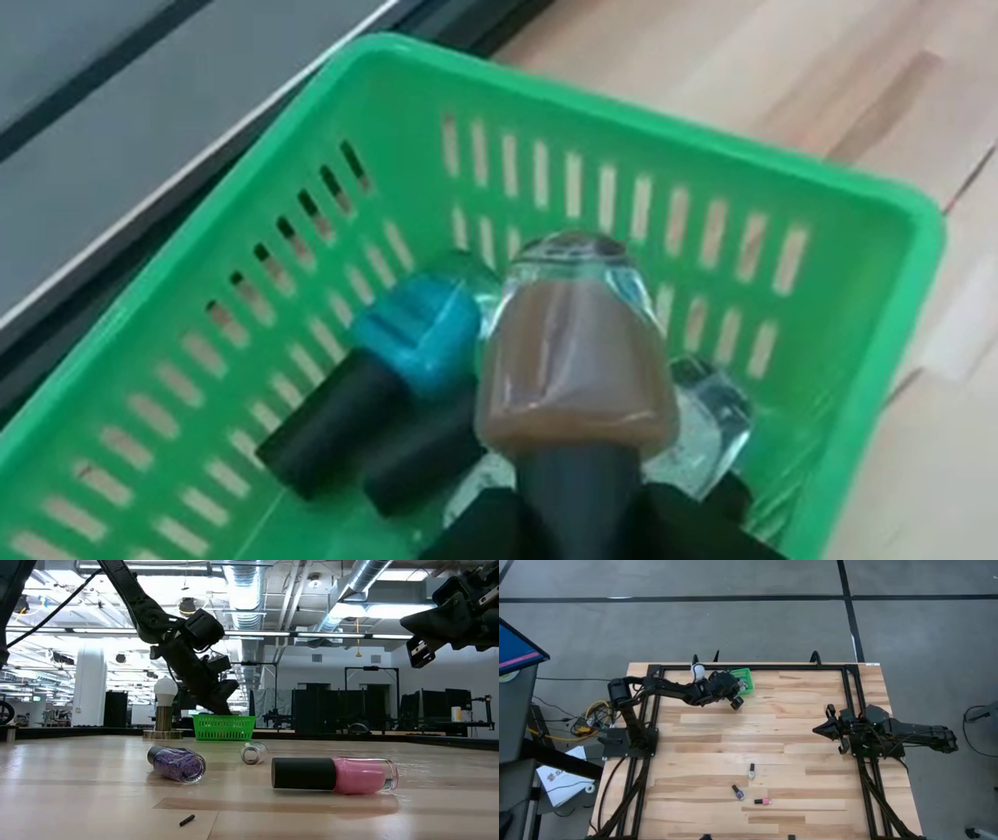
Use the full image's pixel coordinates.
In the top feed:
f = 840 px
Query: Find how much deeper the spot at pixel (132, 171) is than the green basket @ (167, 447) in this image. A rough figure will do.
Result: ~1389 millimetres
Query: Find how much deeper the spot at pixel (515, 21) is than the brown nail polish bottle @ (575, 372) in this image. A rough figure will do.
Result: ~143 millimetres
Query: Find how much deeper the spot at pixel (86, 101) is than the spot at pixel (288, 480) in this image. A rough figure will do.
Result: ~1522 millimetres
